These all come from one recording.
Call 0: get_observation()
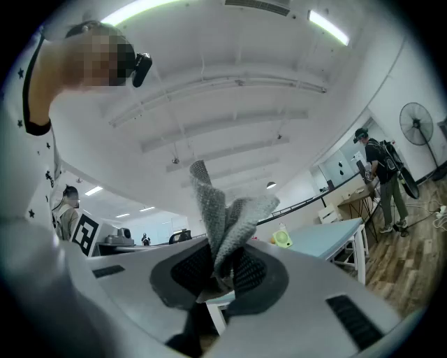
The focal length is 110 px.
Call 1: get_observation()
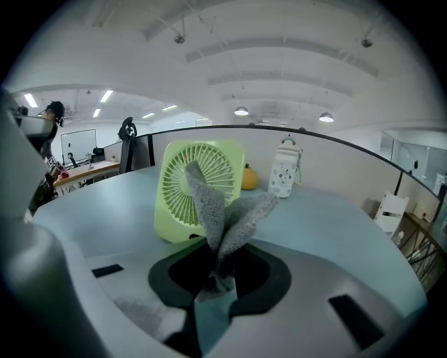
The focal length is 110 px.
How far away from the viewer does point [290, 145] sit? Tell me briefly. I'd estimate 0.3 m.
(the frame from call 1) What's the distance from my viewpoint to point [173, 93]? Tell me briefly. Somewhere near 2.3 m.
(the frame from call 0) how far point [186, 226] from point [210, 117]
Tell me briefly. They're about 5.0 m apart.
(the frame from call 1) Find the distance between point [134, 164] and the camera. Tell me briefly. 0.8 m, roughly.
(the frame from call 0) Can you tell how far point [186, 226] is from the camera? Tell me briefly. Roughly 5.1 m.
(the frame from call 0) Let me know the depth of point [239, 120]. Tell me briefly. About 2.8 m.
